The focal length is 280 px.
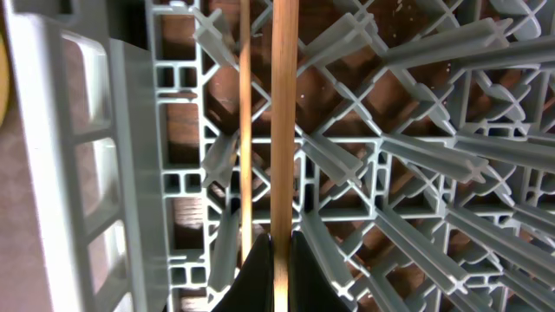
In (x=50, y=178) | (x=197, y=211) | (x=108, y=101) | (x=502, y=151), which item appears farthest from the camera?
(x=197, y=211)

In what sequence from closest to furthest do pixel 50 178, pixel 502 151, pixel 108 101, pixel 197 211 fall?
pixel 50 178
pixel 108 101
pixel 502 151
pixel 197 211

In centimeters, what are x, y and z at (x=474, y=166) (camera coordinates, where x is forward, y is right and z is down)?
(11.1, 8.0, 0.5)

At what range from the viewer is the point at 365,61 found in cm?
18.9

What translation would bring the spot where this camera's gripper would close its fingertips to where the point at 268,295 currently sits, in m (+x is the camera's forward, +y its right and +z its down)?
(-0.029, -0.001, -0.002)

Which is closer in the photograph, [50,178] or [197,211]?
[50,178]

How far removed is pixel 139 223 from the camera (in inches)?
5.80

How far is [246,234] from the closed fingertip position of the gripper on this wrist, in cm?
9.2

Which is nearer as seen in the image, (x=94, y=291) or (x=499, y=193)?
(x=94, y=291)

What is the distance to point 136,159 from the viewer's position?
0.145m

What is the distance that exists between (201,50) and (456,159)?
14.4cm

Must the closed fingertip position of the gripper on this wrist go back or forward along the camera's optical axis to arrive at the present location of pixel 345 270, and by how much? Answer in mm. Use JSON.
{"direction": "forward", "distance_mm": 32}

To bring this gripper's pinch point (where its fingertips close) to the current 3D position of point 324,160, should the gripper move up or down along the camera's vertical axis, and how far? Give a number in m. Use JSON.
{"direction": "up", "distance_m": 0.032}

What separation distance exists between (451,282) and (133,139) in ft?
0.535

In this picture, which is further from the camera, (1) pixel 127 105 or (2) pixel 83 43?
(1) pixel 127 105

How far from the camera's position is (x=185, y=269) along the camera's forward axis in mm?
196

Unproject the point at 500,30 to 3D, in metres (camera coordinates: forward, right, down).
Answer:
(0.101, 0.081, -0.045)

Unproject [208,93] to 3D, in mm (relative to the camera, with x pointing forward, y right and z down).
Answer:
(187, -44, -41)

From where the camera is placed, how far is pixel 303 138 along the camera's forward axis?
17.8 cm

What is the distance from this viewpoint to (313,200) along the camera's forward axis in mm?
190

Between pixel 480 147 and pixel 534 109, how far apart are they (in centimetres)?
5.9

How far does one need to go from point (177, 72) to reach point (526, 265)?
21.7cm

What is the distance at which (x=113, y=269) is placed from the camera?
140 mm

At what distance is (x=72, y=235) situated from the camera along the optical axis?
10.0 cm

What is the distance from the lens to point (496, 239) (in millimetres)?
162

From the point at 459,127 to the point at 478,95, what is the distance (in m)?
0.030

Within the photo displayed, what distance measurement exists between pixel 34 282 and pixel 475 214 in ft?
1.030
